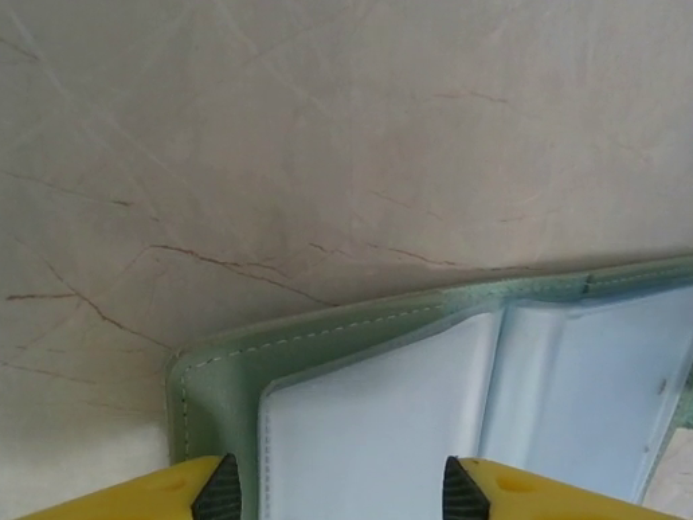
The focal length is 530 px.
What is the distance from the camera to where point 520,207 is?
119 mm

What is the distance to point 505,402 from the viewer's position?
0.131 metres

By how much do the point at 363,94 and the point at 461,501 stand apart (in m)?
0.070

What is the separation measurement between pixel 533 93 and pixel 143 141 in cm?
7.7

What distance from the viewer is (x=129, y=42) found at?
0.078m

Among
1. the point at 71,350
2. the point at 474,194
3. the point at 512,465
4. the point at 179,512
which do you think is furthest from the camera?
the point at 512,465

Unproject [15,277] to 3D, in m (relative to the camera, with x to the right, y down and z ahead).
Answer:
(-0.052, 0.003, 0.082)

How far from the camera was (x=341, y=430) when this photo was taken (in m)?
0.108

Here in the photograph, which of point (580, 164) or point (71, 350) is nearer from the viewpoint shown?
point (71, 350)

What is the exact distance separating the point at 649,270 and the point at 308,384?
0.101 meters

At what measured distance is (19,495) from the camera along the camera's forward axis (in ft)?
0.308

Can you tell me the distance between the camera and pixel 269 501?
10.5 cm

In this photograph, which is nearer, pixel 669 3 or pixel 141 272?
pixel 141 272

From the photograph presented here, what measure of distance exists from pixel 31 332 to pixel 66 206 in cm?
2.2

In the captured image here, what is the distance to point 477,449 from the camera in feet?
0.436

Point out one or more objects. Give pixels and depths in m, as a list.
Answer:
- soft grey-green bifold card holder (453, 391): 0.121 m
- pale marbled worktop (320, 122): 0.094 m

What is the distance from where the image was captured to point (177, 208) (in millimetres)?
88

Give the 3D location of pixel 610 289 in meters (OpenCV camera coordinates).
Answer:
(0.068, 0.008, 0.137)
